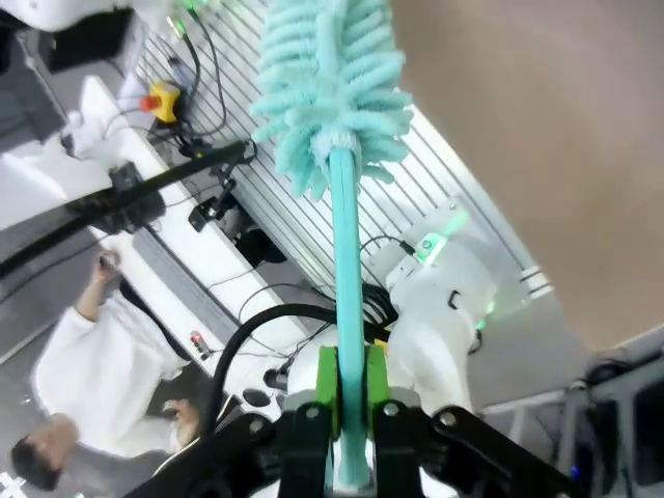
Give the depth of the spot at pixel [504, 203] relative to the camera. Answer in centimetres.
about 43.7 cm

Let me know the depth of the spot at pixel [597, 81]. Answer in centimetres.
about 29.3 cm

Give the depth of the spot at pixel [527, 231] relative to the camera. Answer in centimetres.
about 43.7 cm

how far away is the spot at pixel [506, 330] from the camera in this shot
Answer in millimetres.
about 1404 mm

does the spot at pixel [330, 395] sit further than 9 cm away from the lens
yep

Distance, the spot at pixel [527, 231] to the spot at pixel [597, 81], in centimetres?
about 21.3 cm

